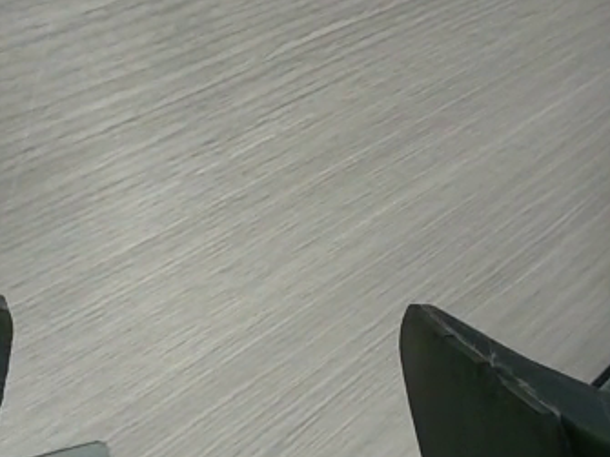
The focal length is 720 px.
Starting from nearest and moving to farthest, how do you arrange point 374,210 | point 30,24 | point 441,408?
point 441,408, point 30,24, point 374,210

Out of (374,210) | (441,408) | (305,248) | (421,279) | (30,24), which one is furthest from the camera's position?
(421,279)

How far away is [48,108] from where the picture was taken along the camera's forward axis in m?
0.206

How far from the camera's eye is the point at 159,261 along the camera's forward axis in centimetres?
24.3

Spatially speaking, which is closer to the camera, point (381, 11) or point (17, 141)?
point (17, 141)

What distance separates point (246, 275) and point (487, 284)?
166mm

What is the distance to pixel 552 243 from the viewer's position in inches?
16.86

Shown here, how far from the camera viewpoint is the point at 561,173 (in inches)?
16.63

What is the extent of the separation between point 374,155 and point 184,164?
0.319ft

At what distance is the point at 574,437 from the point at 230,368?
0.201 metres

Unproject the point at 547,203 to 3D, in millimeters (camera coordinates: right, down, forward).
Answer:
(134, -14, 416)

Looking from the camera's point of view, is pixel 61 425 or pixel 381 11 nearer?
pixel 61 425

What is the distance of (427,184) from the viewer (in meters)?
0.338

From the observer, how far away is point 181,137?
241mm

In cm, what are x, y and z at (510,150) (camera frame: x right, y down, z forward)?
(10.5, -4.0, 38.1)

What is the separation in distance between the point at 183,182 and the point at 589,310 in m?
0.329

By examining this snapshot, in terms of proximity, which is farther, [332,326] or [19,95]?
[332,326]

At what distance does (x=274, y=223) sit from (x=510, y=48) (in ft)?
0.553

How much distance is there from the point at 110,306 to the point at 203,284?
0.038m

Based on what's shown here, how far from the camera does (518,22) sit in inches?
14.44

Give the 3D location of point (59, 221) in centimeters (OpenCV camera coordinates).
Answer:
(-7.6, -0.2, 21.5)

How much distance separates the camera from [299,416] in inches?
12.04

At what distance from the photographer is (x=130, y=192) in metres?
0.230
